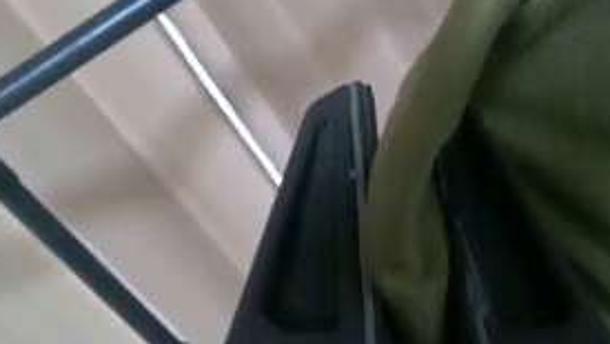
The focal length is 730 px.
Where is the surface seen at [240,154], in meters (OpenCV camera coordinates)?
(-0.075, -0.022, 0.843)

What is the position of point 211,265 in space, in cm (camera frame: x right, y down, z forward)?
(-12.0, 11.8, 94.3)

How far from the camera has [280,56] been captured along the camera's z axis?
80.9 centimetres

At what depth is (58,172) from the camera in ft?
2.577

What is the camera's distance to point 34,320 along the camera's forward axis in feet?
2.905

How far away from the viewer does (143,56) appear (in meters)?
0.751

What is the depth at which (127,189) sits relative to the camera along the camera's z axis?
33.19 inches

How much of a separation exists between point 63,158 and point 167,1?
39.2cm

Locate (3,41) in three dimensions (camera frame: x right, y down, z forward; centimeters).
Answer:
(-29.3, -12.8, 71.1)

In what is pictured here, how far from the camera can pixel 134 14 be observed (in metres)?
0.442

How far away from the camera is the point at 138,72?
0.763 meters

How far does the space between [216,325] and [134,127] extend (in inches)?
11.94

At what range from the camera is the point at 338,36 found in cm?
82.2

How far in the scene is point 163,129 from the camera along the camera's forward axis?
81.5cm

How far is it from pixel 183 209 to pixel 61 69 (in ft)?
1.516

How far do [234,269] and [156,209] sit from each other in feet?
0.497
